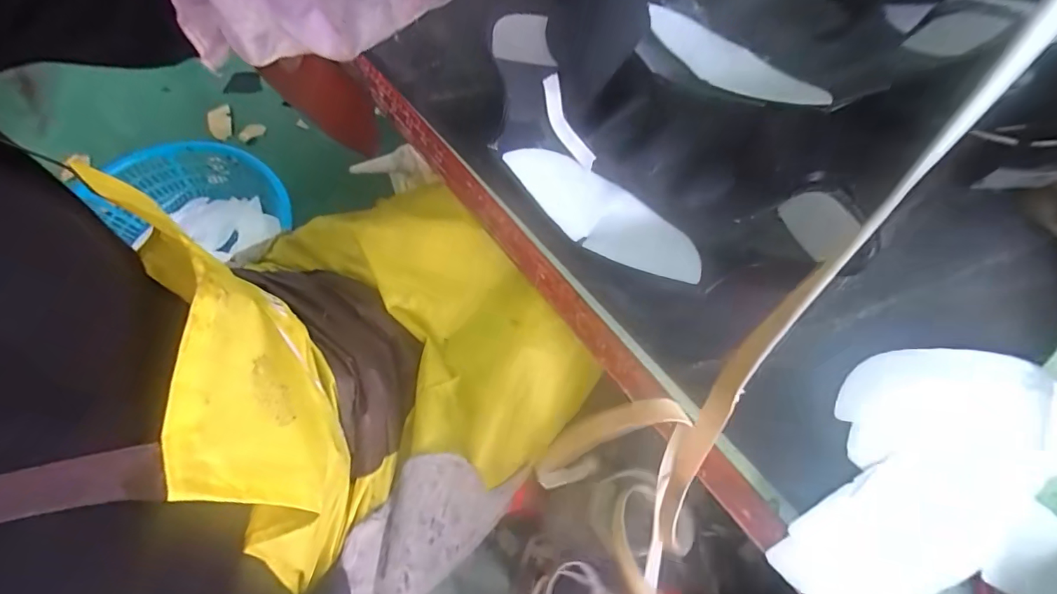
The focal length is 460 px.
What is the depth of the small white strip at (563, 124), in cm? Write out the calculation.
Opposite edges: (545, 77), (589, 171)
Physical size ≈ 8.1 cm
Apparent size = √((589 − 545)² + (171 − 77)²) = 104 px
Distance = focal length × physical size ÷ apparent size = 460 × 8.1 ÷ 104 = 35.8 cm
